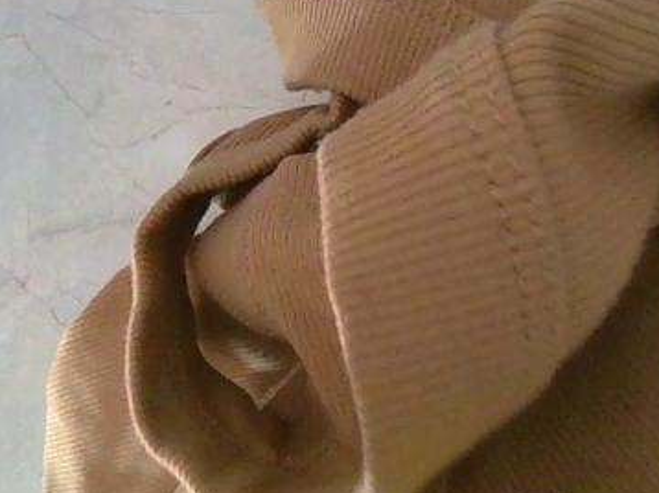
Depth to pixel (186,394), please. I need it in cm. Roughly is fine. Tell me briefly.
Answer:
The distance between the lens and pixel (186,394) is 14 centimetres.
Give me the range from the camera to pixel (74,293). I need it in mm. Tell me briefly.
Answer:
In camera coordinates, pixel (74,293) has a depth of 251 millimetres.
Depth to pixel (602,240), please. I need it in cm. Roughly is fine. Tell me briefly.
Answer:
The distance between the lens and pixel (602,240) is 8 centimetres.
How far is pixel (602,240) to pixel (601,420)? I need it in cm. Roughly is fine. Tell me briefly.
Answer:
The real-world distance between pixel (602,240) and pixel (601,420) is approximately 4 centimetres.
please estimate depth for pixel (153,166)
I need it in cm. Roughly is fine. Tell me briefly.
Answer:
Relative to the camera, pixel (153,166) sits at a depth of 24 centimetres.
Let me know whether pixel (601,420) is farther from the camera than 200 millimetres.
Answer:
no
